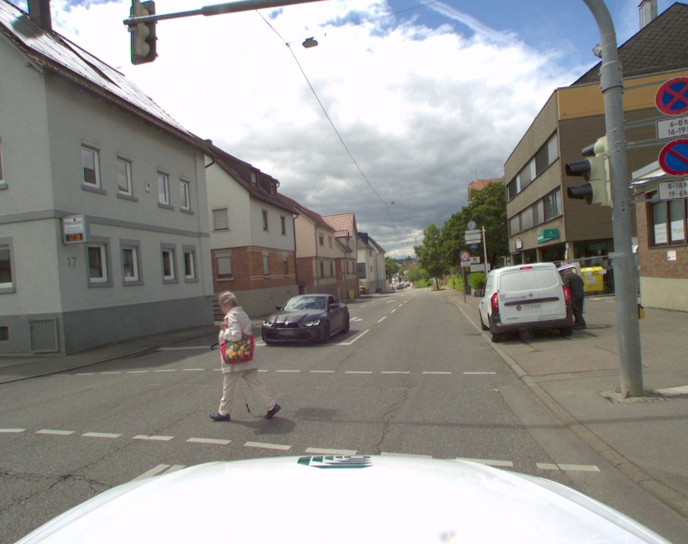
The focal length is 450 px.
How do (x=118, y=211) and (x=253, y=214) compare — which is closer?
(x=118, y=211)

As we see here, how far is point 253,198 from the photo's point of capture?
2770 cm

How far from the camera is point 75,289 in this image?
13.4 metres

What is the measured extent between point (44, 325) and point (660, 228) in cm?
1929

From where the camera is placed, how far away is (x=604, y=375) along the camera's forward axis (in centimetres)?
637

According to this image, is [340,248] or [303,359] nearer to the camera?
[303,359]

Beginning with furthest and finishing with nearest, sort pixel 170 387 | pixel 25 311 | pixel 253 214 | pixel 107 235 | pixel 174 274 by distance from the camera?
pixel 253 214, pixel 174 274, pixel 107 235, pixel 25 311, pixel 170 387

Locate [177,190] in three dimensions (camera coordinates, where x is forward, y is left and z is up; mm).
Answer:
(19469, 7327, 3493)

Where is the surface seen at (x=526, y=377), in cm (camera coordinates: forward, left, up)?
(697, -280, -161)

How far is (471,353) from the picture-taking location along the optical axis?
9.82m

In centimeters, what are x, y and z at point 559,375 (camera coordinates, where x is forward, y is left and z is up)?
(677, -320, -153)

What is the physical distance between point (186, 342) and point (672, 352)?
43.7 ft

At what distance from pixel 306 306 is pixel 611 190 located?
10.6 meters

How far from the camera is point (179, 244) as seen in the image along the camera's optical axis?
759 inches

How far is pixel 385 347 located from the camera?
37.6ft

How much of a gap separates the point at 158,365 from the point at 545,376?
26.9ft

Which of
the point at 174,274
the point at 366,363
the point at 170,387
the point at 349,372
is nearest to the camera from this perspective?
the point at 170,387

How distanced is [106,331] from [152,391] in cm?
880

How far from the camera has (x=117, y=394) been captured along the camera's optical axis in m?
7.02

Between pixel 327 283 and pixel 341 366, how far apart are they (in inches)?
1462

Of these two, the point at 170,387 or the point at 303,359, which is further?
the point at 303,359

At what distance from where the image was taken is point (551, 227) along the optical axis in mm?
27024

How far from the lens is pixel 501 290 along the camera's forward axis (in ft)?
34.9
